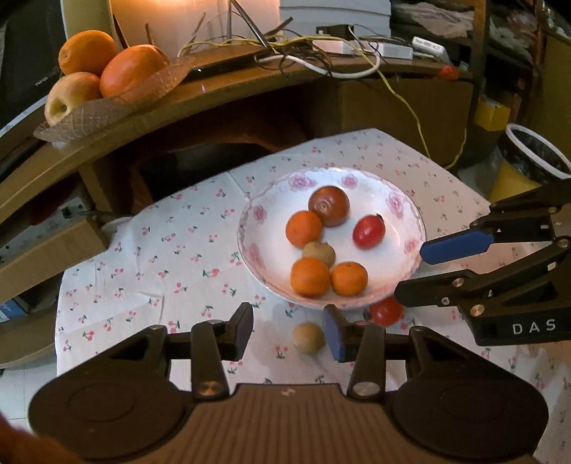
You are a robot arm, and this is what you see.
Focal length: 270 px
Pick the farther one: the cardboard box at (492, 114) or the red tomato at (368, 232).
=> The cardboard box
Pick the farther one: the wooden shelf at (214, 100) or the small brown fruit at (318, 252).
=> The wooden shelf
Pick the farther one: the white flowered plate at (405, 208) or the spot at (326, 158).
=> The spot at (326, 158)
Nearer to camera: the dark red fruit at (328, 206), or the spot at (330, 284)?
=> The spot at (330, 284)
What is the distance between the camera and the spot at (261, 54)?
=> 37.7 cm
